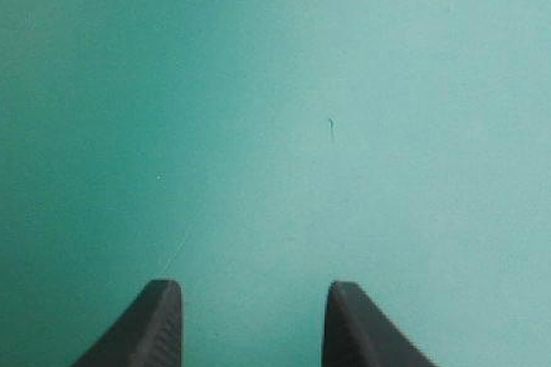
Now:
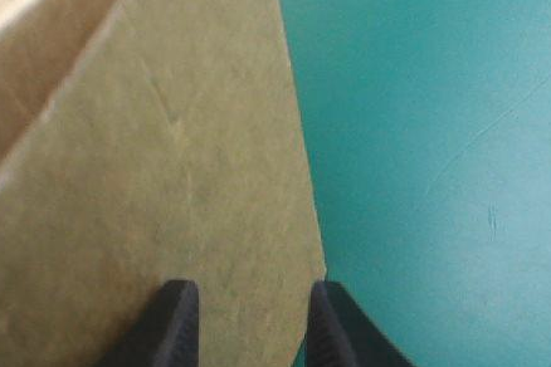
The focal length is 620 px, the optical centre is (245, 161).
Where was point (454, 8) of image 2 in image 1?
[106, 198]
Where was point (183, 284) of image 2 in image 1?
on the gripper
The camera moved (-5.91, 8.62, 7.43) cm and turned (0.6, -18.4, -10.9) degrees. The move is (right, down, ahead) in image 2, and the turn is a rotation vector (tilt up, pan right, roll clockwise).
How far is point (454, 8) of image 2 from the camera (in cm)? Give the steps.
Same point in image 1: (106, 198)
Lens distortion: small
With the camera's turn undone = (106, 198) rotated by (-0.6, 18.4, 10.9) degrees = (301, 196)
Shift in y = 196 − 8 = 188 px
Pixels from centre = 196 − 161 = 35 px
Depth = (focal length × move down − pixels from centre × move ahead) ÷ shift = (620 × 8.62 − 35 × 7.43) ÷ 188 = (5344.4 − 260.05) ÷ 188 = 5084.35 ÷ 188 = 27.0 cm
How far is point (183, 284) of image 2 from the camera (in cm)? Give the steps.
Same point in image 1: it moves with the camera, so can't triangulate
Estimated depth ≈ 11.4 cm
